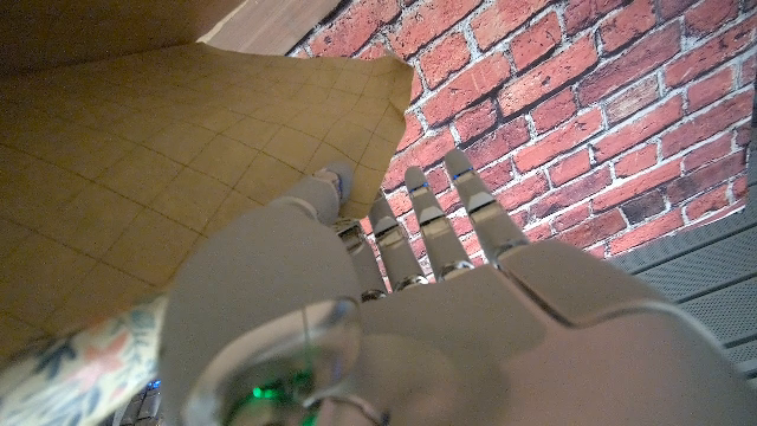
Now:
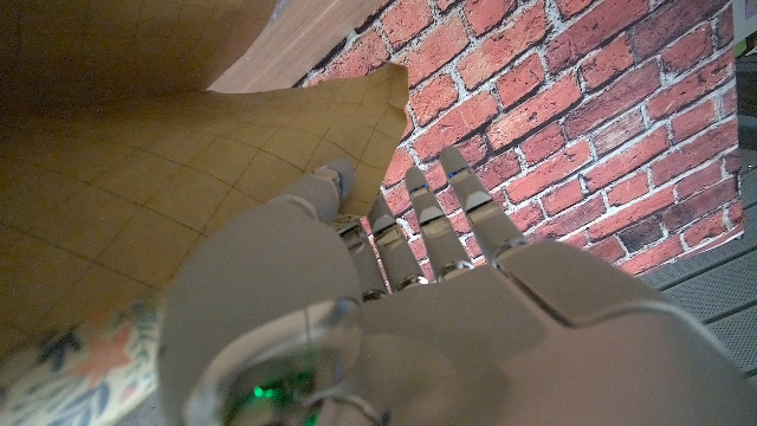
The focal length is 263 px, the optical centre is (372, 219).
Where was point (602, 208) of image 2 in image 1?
[608, 180]
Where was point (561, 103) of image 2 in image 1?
[576, 67]
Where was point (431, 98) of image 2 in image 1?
[442, 59]
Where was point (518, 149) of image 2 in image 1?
[529, 116]
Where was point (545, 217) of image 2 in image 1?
[551, 187]
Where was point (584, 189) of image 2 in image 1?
[592, 160]
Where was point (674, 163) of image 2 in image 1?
[685, 135]
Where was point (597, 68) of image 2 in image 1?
[617, 29]
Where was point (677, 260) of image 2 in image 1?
[676, 233]
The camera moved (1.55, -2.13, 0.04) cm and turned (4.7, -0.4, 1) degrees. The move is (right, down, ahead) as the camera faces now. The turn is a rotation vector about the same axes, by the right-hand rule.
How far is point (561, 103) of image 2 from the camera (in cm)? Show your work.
In image 1: (576, 67)
Lens distortion: small, but non-square pixels can throw off triangulation
Depth by eye: about 53.7 cm
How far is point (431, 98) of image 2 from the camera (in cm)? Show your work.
In image 1: (442, 59)
Lens distortion: small, but non-square pixels can throw off triangulation
Depth by eye: about 54.0 cm
